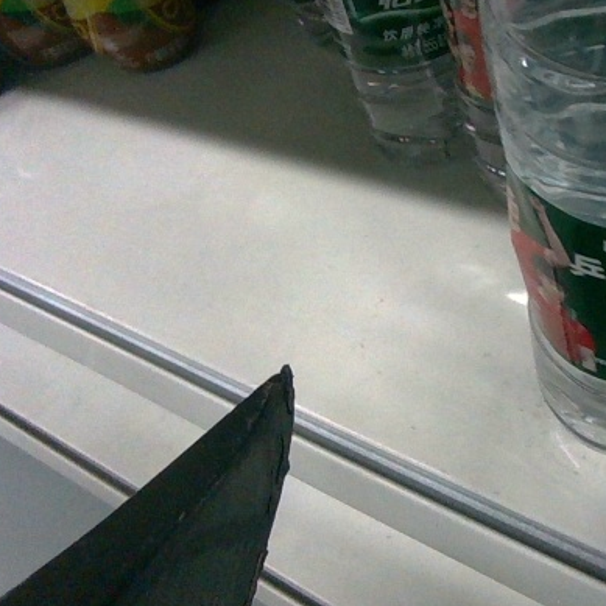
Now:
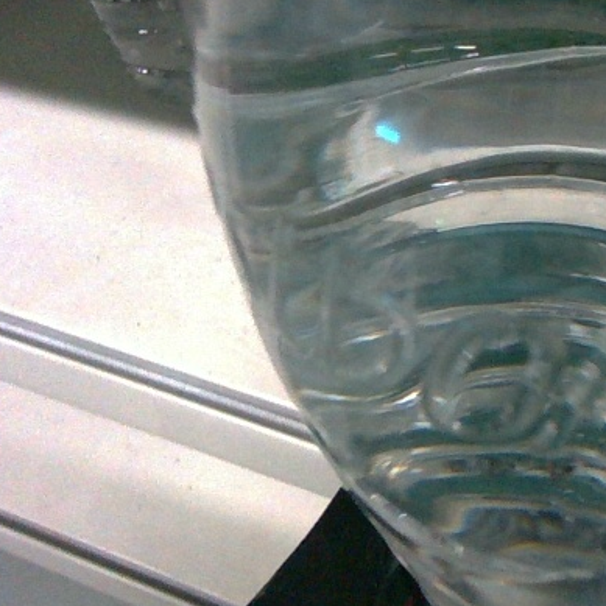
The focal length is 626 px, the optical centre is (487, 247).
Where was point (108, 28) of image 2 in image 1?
[364, 99]
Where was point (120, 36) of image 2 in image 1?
[375, 105]
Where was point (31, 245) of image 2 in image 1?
[297, 328]
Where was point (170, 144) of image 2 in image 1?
[420, 216]
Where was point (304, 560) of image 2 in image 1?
on the gripper
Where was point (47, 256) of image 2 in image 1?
[313, 341]
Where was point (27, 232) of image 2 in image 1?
[290, 313]
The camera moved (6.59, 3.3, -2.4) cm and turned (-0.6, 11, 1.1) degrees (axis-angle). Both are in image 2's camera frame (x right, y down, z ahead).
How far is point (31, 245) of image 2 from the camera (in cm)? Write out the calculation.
Match in image 1: (297, 328)
Lens distortion: small
Corrected for the turn = (297, 328) rotated by (0.6, -11, -1.1) degrees = (158, 333)
Parallax in x = 158 - 31 = 127 px
Pixels from centre = 158 - 487 = -329 px
Depth = (focal length * move right - pixels from centre * move ahead) / parallax = (626 * 6.59 - (-329) * (-2.4)) / 127 = (4125.34 - 789.6) / 127 = 3335.74 / 127 = 26.3 cm
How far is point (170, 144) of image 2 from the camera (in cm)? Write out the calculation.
Match in image 1: (420, 216)
Lens distortion: small
Corrected for the turn = (420, 216) rotated by (0.6, -11, -1.1) degrees = (294, 211)
Parallax in x = 294 - 170 = 124 px
Pixels from centre = 294 - 487 = -193 px
Depth = (focal length * move right - pixels from centre * move ahead) / parallax = (626 * 6.59 - (-193) * (-2.4)) / 124 = (4125.34 - 463.2) / 124 = 3662.14 / 124 = 29.5 cm
